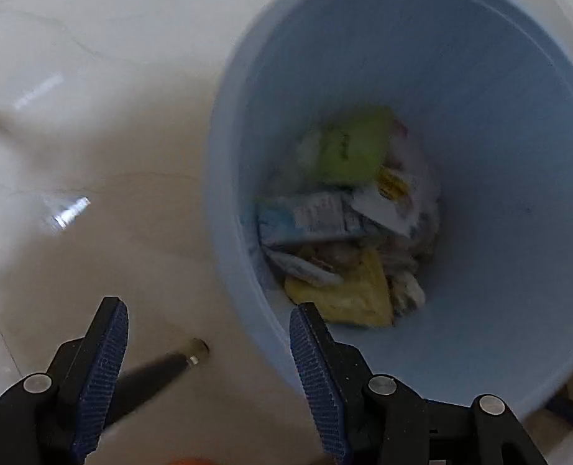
### From the camera, how far is the spot at pixel column 351, row 284 (mm)? Just the number.
305

### is the spot at pixel column 94, row 362 nearer to camera compared to the spot at pixel column 248, row 4
yes

### Can you measure the spot at pixel column 351, row 284 to the spot at pixel column 2, row 148 (mm)? Just the number.
403

### Out of the spot at pixel column 510, row 182 and the spot at pixel column 487, row 84, which one is the farther away?
spot at pixel column 510, row 182

